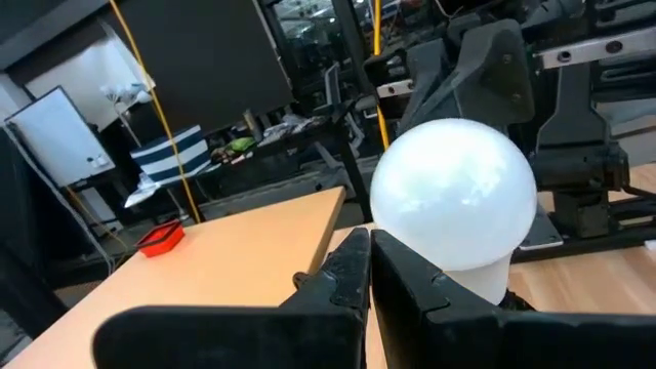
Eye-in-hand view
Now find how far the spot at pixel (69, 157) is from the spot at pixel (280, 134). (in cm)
282.6 cm

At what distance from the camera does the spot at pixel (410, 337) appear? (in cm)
6.5 cm

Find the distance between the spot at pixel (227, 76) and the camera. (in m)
3.189 m

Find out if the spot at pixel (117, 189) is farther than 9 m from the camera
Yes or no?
no

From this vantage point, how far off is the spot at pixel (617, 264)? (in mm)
378 mm

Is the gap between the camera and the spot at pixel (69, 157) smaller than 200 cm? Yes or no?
no

